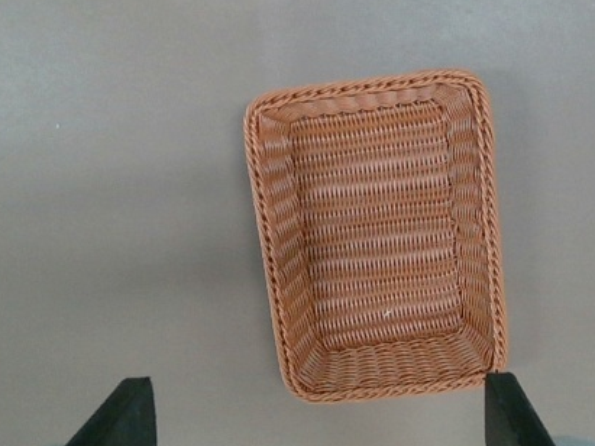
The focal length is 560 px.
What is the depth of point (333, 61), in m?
0.595
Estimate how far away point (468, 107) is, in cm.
54.7
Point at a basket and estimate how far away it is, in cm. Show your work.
Location: (372, 170)
Edges: (362, 82), (400, 394)
Apparent size = √((400 - 362)² + (394 - 82)²) = 314 px
Real size ≈ 33.7 cm
Distance from the camera = focal length · real size / apparent size = 560 · 33.7 / 314 = 60.1 cm
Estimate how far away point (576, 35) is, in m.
0.582
